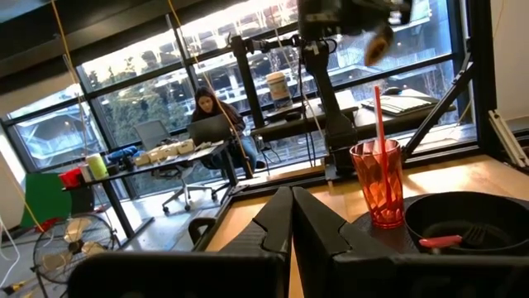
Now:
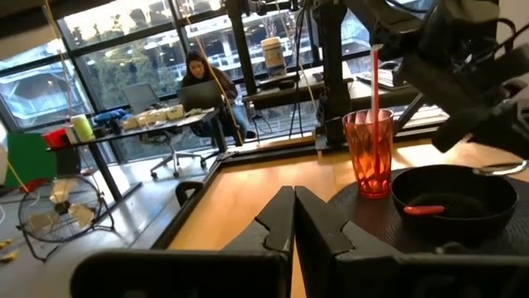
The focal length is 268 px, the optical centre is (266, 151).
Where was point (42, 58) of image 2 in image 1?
[61, 102]
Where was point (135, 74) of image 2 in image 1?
[147, 111]
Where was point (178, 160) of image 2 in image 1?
[190, 193]
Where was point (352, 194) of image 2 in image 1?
[366, 224]
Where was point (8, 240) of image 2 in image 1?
[22, 283]
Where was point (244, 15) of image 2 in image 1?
[249, 53]
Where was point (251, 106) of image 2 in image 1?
[260, 138]
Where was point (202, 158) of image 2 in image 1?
[212, 190]
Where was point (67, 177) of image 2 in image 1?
[81, 216]
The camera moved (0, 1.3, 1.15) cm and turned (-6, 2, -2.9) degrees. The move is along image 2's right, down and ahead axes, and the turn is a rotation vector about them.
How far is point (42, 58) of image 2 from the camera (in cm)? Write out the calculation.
Match in image 1: (61, 102)
Lens distortion: small
With the camera's turn undone = (61, 102) rotated by (6, -2, 2.9) degrees = (43, 59)
Disparity in x = 43 − 42 = 1 px, too small to triangulate
Depth ≈ 356.2 cm
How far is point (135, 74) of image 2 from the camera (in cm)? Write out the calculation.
Match in image 1: (147, 111)
Lens distortion: small
With the camera's turn undone = (147, 111) rotated by (6, -2, 2.9) degrees = (136, 74)
Disparity in x = 136 − 135 = 1 px, too small to triangulate
Depth ≈ 352.4 cm
